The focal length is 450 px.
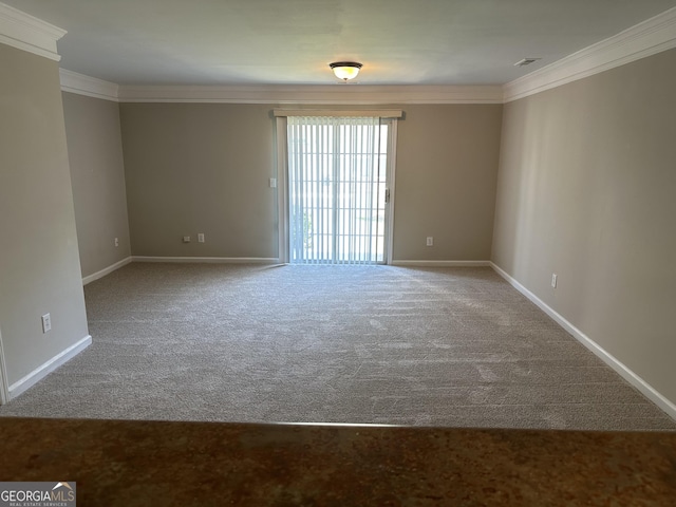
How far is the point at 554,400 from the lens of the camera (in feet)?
9.09

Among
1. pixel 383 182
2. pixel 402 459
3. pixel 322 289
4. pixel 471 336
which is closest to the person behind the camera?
pixel 402 459

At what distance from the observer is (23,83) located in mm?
2828

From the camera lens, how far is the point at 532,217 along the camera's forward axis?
4699mm

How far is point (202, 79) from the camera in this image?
16.5ft

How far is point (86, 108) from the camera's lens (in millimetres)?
5020

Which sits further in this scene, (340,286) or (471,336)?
(340,286)

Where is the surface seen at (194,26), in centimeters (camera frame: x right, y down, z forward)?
(-92, -146, 287)

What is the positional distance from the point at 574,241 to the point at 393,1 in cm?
255

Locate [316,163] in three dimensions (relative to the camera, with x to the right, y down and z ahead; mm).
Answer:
(-281, -1173, 5805)

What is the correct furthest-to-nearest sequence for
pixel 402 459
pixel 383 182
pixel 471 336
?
pixel 383 182 → pixel 471 336 → pixel 402 459

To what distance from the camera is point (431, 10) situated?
8.31ft

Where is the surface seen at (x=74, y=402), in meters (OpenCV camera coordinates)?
(-1.61, 0.91, 2.73)

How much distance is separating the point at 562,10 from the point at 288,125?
3736mm

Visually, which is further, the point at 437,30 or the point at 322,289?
the point at 322,289

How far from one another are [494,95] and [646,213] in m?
3.18

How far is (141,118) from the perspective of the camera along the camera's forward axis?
5746mm

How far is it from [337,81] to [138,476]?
5.11m

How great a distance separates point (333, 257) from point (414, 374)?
10.4 feet

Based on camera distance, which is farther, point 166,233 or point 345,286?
point 166,233

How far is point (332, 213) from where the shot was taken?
5.96 metres

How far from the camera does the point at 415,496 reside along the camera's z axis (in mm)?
506

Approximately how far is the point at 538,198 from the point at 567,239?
773 millimetres
